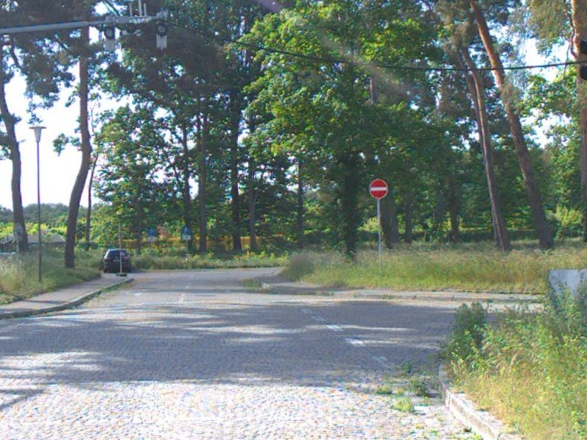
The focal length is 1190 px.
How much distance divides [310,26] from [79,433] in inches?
1234

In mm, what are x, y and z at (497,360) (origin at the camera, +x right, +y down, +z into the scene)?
(1910, 1255, 11214)

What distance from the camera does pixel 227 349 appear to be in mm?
17156

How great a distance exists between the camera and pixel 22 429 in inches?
398

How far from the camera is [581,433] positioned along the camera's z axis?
8133 mm

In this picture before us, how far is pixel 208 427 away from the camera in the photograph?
9.93 meters

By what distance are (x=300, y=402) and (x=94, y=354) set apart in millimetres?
6111

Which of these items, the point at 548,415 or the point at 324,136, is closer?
the point at 548,415

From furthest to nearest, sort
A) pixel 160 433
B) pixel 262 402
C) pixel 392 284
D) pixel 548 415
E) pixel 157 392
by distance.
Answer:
pixel 392 284 → pixel 157 392 → pixel 262 402 → pixel 160 433 → pixel 548 415

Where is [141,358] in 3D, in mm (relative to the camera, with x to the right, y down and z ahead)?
(-2071, 1795, 16072)

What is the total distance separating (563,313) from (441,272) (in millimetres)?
23525

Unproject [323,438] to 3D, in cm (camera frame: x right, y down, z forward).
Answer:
(24, 166, 945)

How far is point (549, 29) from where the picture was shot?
117 ft

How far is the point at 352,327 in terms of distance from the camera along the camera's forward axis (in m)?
21.3

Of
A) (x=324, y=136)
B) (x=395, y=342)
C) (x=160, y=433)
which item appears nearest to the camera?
(x=160, y=433)

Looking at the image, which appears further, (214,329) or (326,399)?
(214,329)

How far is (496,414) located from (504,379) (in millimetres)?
577

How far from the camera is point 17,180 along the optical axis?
64314 mm

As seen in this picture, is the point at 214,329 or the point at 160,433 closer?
the point at 160,433

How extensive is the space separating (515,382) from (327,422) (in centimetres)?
164

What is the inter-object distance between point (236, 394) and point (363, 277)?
27451 mm

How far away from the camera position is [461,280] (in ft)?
115

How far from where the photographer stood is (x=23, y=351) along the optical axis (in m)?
17.9
